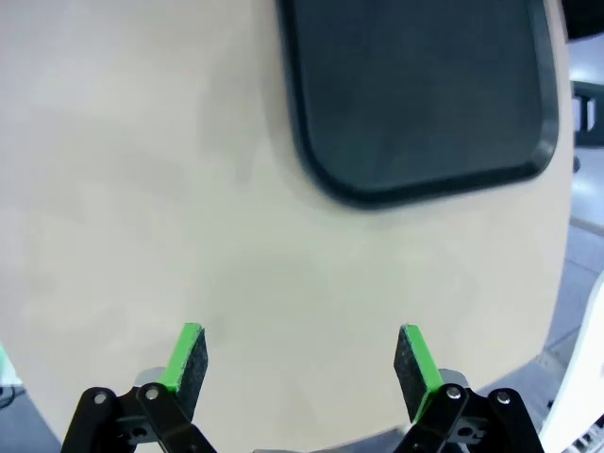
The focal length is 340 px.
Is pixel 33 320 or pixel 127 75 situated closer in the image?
pixel 127 75

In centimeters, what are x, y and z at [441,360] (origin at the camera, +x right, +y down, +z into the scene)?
(14.2, 12.8, 31.4)

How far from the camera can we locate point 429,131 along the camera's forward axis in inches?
9.25

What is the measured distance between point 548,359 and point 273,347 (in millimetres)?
710

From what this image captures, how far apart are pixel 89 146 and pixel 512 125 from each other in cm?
33.6

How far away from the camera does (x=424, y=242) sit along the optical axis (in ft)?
0.874

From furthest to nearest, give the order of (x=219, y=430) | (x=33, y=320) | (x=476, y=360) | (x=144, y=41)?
(x=476, y=360), (x=219, y=430), (x=33, y=320), (x=144, y=41)

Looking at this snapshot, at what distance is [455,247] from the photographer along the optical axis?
0.276m

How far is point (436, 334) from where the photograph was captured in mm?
301

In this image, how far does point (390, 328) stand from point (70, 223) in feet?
0.881

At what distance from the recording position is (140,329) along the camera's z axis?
0.756 ft

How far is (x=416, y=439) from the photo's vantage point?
70mm

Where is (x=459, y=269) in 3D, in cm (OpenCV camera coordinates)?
(14.1, 3.1, 28.4)

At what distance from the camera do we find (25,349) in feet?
0.692

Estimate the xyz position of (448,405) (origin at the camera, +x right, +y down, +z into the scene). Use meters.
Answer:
(0.041, 0.047, 0.081)

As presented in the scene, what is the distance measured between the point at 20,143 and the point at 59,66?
0.061m

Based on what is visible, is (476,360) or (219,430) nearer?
(219,430)

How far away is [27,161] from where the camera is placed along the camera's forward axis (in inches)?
6.98

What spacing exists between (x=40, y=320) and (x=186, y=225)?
0.154 m

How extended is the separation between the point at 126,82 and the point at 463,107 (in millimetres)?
245

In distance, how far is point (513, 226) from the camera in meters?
0.288

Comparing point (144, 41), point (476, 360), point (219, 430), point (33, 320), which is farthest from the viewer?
point (476, 360)

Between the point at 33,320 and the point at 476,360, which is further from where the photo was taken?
the point at 476,360
